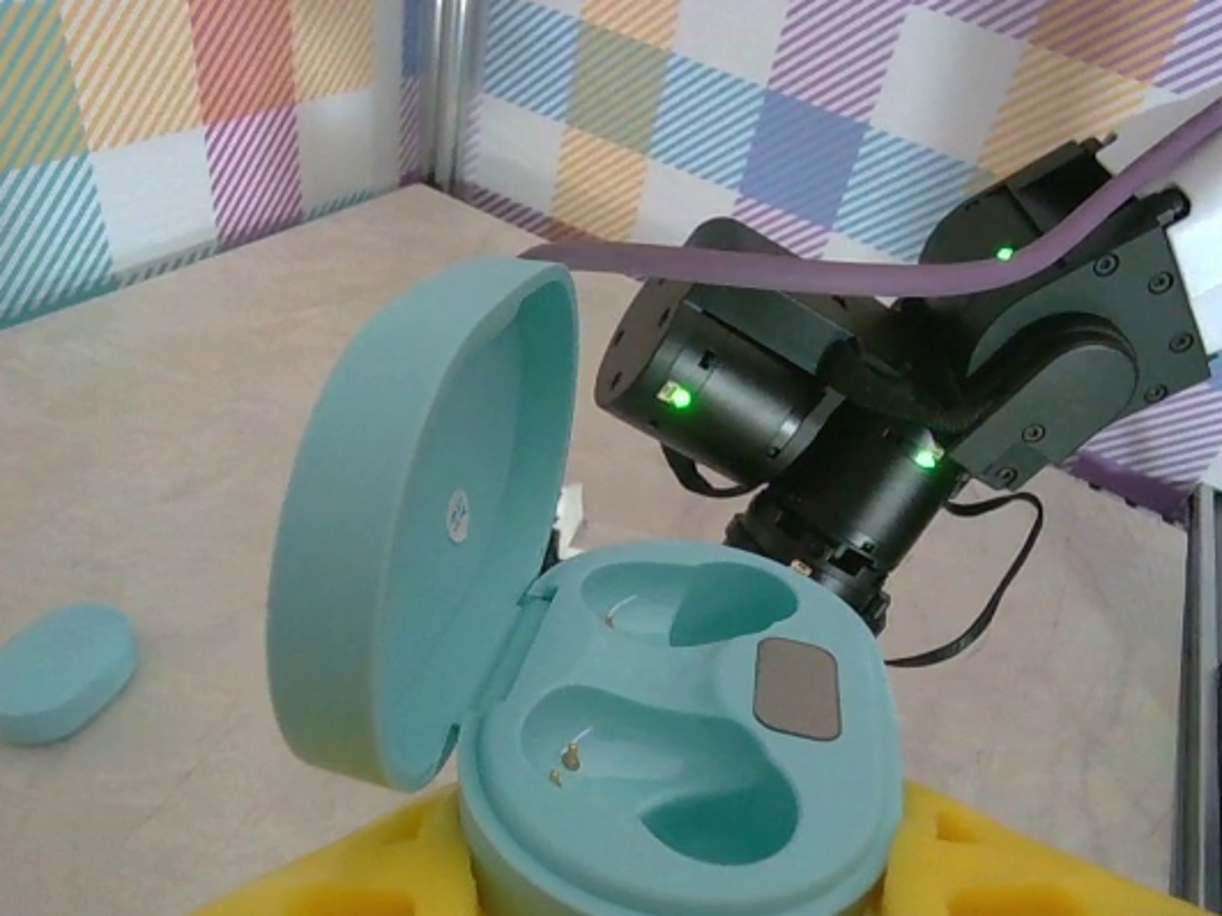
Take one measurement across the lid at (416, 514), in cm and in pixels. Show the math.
Real size ≈ 4.8 cm
Edges: (352, 774), (480, 261)
Size in pixels = sqrt((480 - 352)^2 + (774 - 261)^2) = 529 px
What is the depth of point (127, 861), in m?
0.326
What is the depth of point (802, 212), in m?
0.759
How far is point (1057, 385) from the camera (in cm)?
25.0
